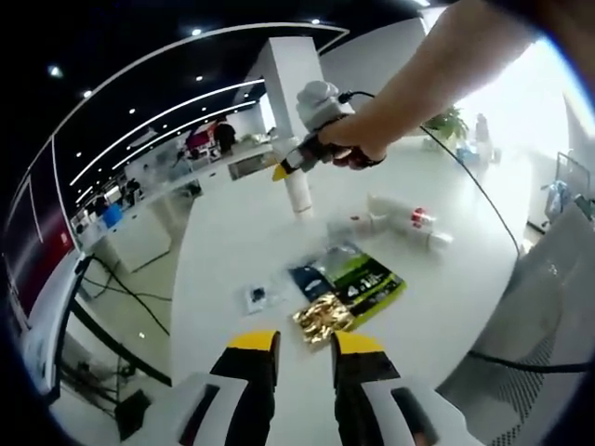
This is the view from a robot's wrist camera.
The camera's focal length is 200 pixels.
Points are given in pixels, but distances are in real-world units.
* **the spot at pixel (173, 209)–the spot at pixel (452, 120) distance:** 12.0 ft
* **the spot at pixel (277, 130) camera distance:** 9.1 ft
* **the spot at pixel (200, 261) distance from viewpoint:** 1.3 ft
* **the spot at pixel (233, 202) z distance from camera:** 2.3 ft
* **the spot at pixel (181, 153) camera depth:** 12.4 ft
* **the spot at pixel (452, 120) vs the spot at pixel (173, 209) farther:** The spot at pixel (173, 209)
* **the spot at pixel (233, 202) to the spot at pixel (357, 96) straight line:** 9.7 ft
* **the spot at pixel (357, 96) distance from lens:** 7.9 ft
